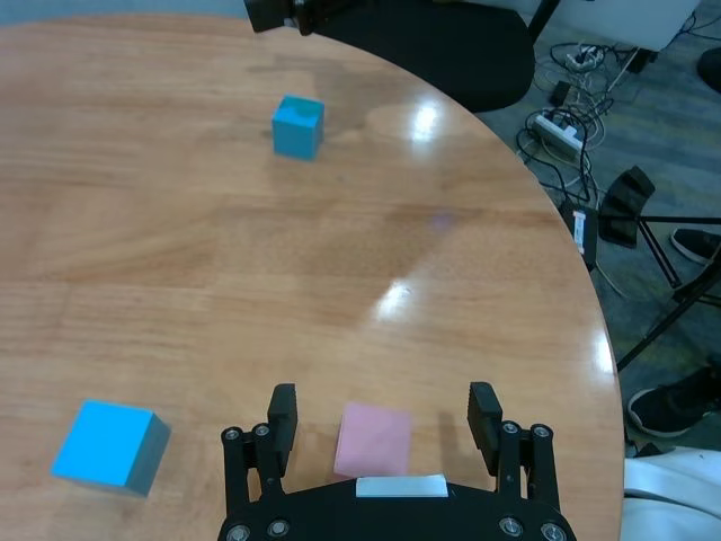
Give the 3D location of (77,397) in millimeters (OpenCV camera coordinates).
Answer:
(-136, 60, 215)

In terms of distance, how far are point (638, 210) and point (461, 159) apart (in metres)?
1.377

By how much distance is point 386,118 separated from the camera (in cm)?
35.7

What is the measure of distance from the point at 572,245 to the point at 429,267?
0.104 m

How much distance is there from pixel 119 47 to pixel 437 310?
353mm

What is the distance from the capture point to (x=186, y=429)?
21.1cm

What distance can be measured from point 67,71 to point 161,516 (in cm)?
35.0

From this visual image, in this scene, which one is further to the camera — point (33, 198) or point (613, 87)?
point (613, 87)

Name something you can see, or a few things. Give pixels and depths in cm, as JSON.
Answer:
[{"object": "pink cube", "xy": [374, 441], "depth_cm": 18.6}, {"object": "dark chair", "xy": [451, 51], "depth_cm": 104.3}, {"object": "black stand", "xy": [692, 220], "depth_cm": 108.1}]

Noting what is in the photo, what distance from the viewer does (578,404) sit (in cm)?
23.5

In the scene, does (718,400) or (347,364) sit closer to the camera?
(347,364)

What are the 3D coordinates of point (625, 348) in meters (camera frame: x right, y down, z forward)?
(0.704, 0.192, 1.141)

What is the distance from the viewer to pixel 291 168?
0.316 m

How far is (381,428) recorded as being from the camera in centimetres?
18.9

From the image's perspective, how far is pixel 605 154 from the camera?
5.264ft

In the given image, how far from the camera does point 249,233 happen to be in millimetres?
280

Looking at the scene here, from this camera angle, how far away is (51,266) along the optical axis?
0.254 m

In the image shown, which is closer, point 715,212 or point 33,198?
point 33,198
